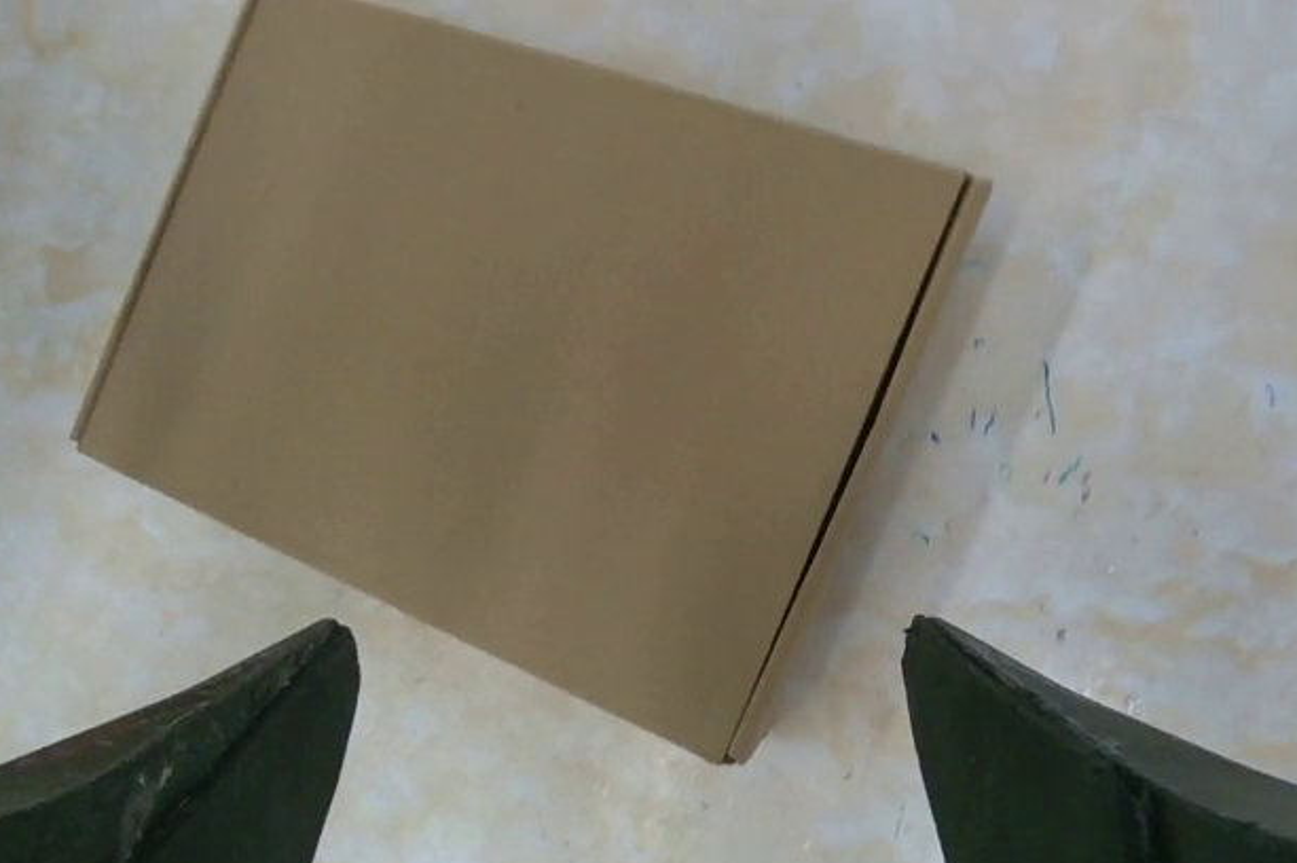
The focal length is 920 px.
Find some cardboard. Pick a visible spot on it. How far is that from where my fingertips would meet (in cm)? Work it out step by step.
Where the fingertips would meet: pixel (630, 638), depth ≈ 14.9 cm
Cardboard: pixel (513, 347), depth ≈ 28.3 cm
Ahead = object depth - fingertip depth = 28.3 - 14.9 = 13.4 cm
Right of the fingertips ≈ -4.0 cm
Down from the fingertips ≈ -7.1 cm
Distance = sqrt(ahead^2 + right^2 + down^2) = sqrt(13.4^2 + (-4.0)^2 + (-7.1)^2) = 15.7 cm
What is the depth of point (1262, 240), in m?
0.292
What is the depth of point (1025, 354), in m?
0.307
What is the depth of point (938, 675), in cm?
13.5
